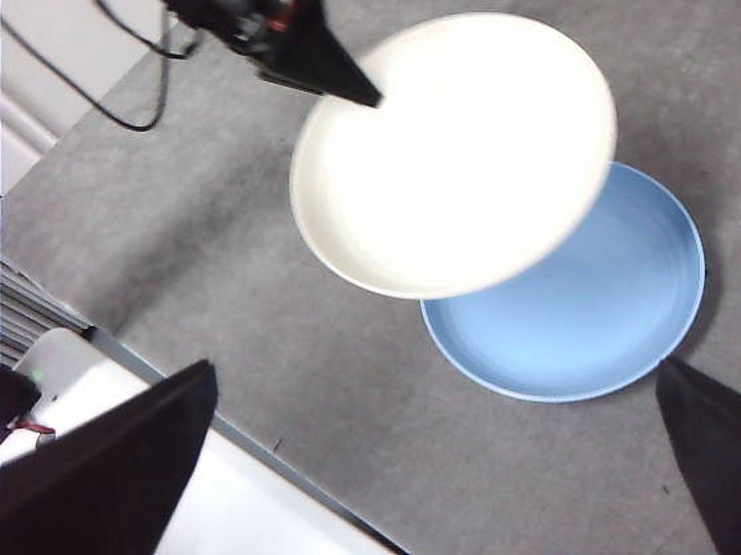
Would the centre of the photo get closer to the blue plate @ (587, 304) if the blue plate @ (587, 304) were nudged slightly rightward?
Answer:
no
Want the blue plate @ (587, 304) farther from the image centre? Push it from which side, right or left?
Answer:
left
